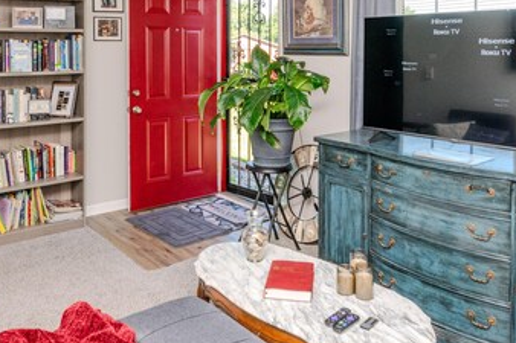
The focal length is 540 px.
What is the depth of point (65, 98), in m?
4.367
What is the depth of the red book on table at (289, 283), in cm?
223.0
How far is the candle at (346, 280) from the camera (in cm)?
217.5
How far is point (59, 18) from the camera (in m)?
4.254
